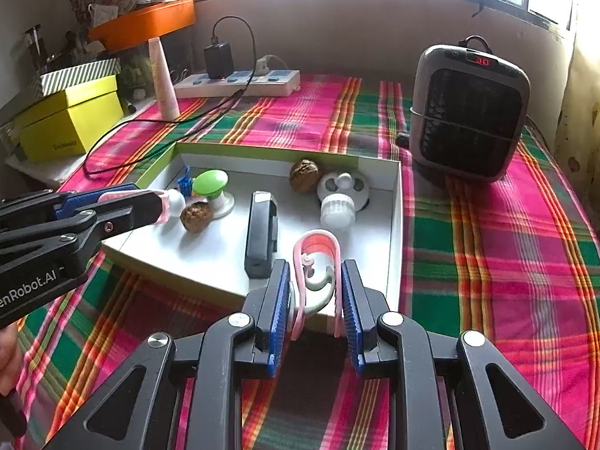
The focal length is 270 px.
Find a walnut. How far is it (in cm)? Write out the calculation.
Location: (305, 173)
Opposite edges: (297, 192), (311, 160)
Size in the image = √((311 − 297)² + (192 − 160)²) = 35 px
Real size ≈ 3.0 cm
Distance = focal length × real size ÷ size in the image = 270 × 3.0 ÷ 35 = 23.1 cm
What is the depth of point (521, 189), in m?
0.250
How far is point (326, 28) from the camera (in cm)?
50.1
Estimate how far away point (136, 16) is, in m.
0.373
